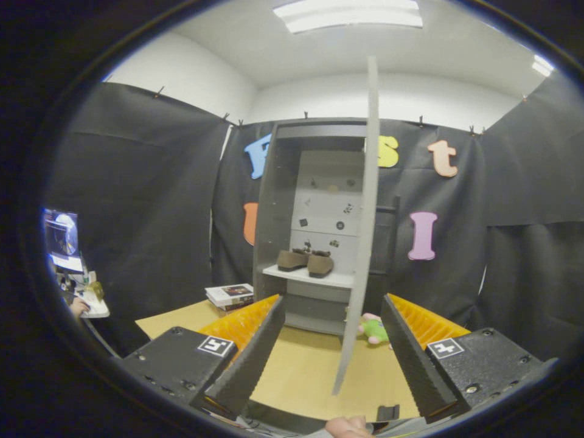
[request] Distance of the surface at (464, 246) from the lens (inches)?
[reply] 30.6
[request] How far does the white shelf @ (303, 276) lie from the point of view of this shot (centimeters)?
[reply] 66.3
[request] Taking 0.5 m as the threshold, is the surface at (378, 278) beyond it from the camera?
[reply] Yes
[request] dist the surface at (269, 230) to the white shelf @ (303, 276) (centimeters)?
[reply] 23.6
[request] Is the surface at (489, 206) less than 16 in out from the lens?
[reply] No
